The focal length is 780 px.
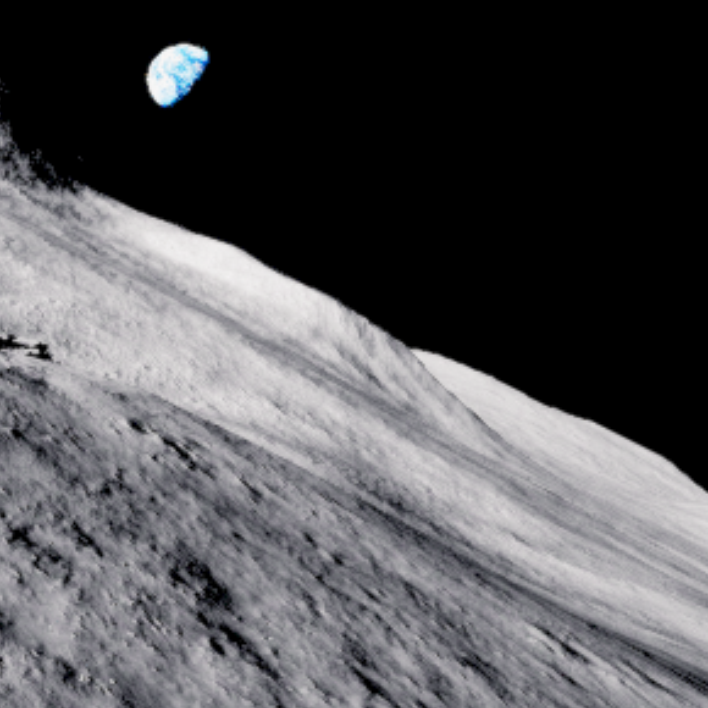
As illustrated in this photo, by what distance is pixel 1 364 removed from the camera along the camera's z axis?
19.3 metres

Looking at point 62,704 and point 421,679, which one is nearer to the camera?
point 62,704

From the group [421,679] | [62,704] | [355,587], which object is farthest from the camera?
[355,587]

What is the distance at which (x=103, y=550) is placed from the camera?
999 cm

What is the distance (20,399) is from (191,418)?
31.7ft

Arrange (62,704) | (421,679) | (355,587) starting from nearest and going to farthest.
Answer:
(62,704)
(421,679)
(355,587)

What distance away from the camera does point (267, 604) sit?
11.0 m

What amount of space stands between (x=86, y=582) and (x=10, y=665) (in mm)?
2324

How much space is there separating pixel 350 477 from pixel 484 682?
186 feet

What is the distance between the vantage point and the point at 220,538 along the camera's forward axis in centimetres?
1302

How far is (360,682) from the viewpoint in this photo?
9.86 m

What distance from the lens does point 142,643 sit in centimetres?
802

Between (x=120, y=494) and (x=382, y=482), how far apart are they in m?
65.8

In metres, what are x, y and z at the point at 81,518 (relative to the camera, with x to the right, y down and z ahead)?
(-3.85, 2.37, 10.73)

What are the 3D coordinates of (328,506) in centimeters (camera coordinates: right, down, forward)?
(-74, 417, 2054)

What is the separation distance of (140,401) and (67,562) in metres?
14.3

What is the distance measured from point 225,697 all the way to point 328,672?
220 centimetres

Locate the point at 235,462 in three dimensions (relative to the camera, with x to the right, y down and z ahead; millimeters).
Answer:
(-3155, 2959, 20224)

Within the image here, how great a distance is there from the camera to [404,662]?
11.4m

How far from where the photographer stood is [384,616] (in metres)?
13.2

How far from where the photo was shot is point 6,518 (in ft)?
31.1

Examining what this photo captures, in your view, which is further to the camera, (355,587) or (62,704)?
(355,587)
